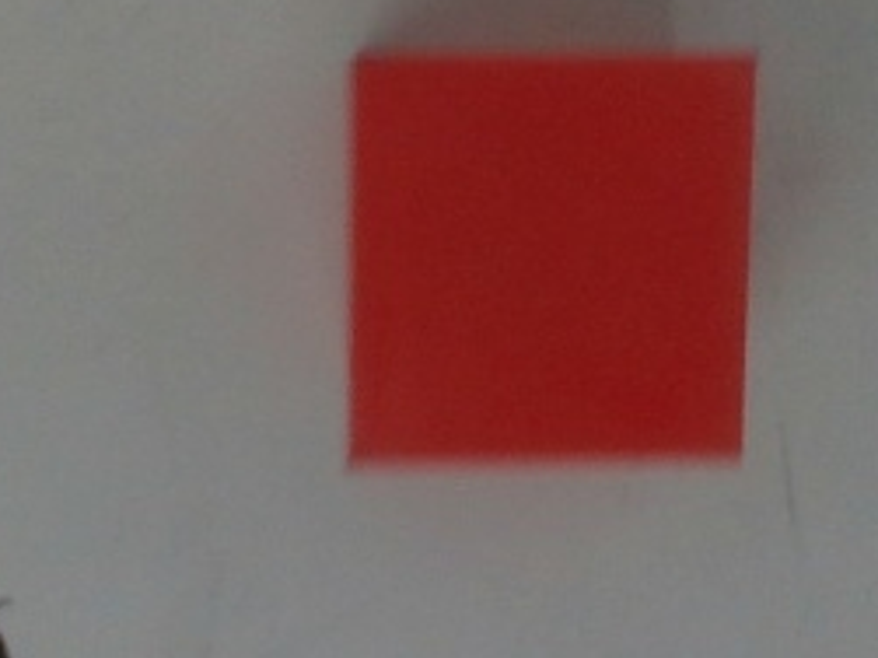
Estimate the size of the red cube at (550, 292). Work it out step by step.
Actual span ≈ 4.9 cm
Endpoints: (548, 455), (553, 56)
Span in the image = √((553 − 548)² + (455 − 56)²) = 399 px
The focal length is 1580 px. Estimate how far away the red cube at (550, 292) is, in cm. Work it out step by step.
Depth = focal length × actual span / span in the image = 1580 × 4.9 / 399 = 19.4 cm
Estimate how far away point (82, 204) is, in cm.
23.3
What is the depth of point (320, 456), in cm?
24.0
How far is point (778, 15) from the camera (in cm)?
23.3
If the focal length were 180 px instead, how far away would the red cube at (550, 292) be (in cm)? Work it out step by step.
Depth = focal length × actual span / span in the image = 180 × 4.9 / 399 = 2.2 cm
